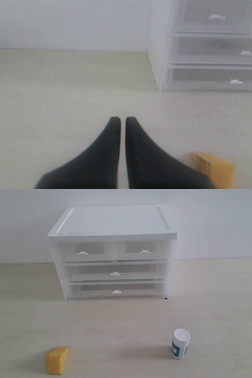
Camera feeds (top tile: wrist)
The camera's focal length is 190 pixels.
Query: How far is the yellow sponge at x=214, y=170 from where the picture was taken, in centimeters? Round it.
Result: 26
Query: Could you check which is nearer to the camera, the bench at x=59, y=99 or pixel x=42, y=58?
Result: bench at x=59, y=99
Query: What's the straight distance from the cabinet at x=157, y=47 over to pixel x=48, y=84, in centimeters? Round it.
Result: 29
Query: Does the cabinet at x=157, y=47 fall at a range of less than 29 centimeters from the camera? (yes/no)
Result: No.
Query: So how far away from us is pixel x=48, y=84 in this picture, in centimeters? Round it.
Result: 49
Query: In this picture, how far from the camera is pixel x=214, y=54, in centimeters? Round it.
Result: 44
